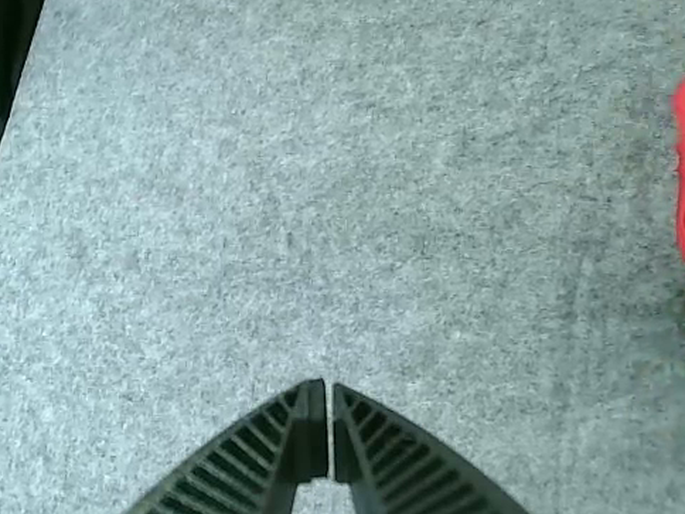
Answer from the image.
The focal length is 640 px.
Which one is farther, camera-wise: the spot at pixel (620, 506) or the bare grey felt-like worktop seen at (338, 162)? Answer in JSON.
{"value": "bare grey felt-like worktop seen at (338, 162)"}
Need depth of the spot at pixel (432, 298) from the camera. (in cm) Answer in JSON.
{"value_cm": 27.3}
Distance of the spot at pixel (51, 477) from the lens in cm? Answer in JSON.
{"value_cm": 33.7}
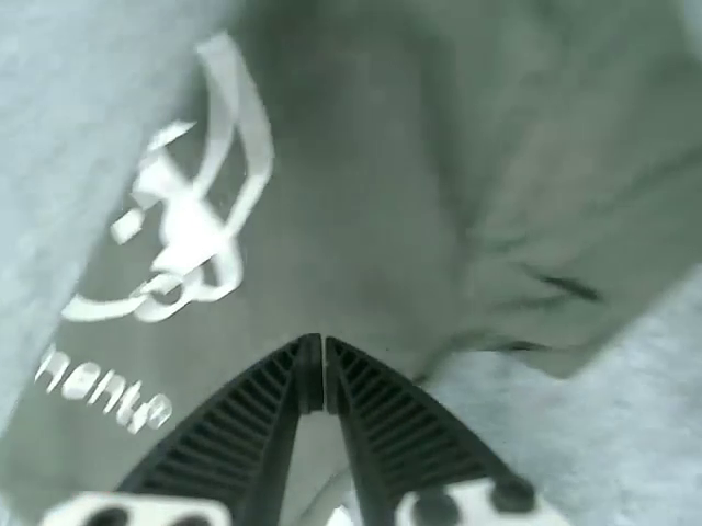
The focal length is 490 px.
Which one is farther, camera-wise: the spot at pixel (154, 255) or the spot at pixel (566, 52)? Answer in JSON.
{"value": "spot at pixel (154, 255)"}
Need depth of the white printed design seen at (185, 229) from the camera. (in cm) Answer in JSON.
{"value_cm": 22.2}
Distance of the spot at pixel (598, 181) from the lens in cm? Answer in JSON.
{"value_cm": 19.8}
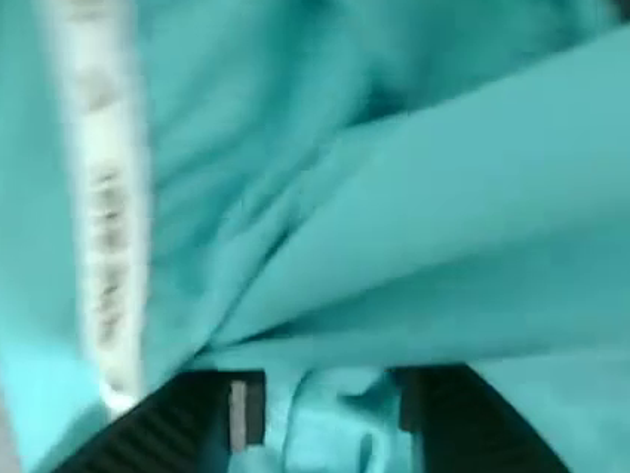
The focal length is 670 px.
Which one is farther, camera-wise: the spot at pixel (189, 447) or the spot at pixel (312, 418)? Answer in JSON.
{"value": "spot at pixel (312, 418)"}
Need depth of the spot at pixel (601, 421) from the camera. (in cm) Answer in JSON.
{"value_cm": 13.0}
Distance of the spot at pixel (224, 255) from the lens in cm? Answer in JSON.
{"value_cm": 10.9}
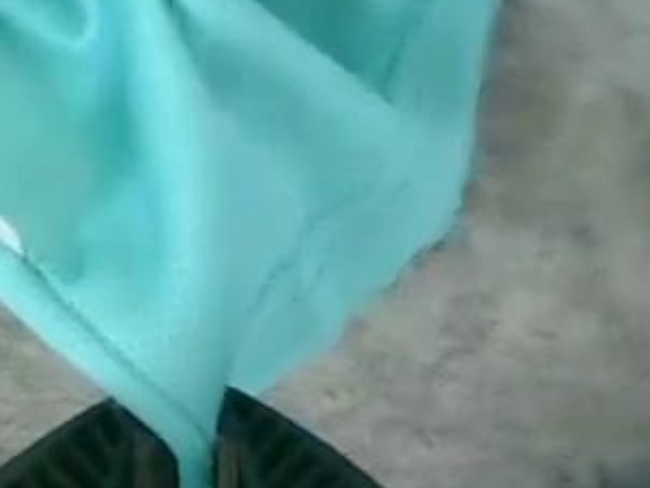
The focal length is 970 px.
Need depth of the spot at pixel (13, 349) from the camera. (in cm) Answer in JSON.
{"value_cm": 22.8}
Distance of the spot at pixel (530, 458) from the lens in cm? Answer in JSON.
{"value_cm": 25.0}
